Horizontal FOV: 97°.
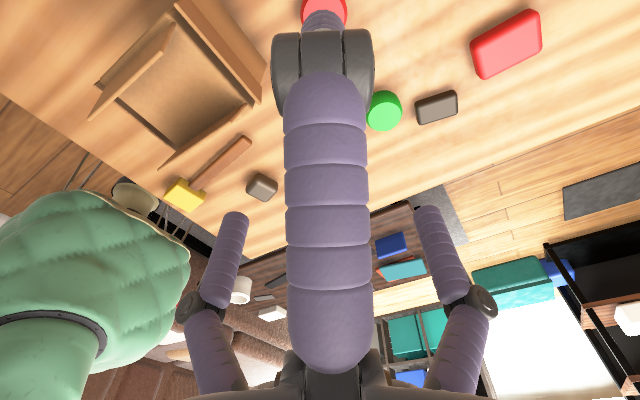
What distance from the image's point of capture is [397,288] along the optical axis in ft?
8.860

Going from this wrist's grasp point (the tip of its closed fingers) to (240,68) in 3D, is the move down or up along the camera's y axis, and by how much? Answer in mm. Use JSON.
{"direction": "up", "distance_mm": 128}

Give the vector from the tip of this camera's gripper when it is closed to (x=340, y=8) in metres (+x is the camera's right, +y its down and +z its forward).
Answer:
(0.019, -0.206, 0.194)

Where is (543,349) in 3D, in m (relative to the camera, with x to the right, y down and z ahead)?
(2.097, 1.403, 2.684)

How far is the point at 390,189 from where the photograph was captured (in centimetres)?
57.2

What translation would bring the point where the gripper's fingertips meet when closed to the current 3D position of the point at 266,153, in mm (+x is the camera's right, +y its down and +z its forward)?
(-99, -70, 377)

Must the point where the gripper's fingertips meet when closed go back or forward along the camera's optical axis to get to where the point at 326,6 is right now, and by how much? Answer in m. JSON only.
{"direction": "forward", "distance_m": 0.192}

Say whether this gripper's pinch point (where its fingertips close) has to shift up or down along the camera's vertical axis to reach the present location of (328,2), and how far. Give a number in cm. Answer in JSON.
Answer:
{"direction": "up", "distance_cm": 21.0}

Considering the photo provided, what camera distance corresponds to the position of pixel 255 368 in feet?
7.993

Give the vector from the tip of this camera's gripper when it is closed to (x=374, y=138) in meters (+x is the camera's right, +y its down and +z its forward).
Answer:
(0.089, -0.092, 0.354)

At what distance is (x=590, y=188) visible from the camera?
1.730 metres

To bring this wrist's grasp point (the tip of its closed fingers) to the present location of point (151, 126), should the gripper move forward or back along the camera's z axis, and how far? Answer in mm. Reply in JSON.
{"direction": "forward", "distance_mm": 200}

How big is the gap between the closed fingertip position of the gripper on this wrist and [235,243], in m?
0.056

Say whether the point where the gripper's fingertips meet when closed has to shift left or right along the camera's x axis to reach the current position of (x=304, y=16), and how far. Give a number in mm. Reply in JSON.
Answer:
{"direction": "left", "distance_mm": 22}

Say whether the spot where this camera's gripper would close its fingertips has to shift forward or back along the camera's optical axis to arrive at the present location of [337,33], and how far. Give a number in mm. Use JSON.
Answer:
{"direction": "back", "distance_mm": 87}

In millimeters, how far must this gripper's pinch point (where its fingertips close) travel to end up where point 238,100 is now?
211

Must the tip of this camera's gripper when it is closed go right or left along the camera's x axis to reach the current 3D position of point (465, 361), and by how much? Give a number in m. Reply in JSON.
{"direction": "right", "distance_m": 0.042}

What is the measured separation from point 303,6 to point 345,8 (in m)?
0.048
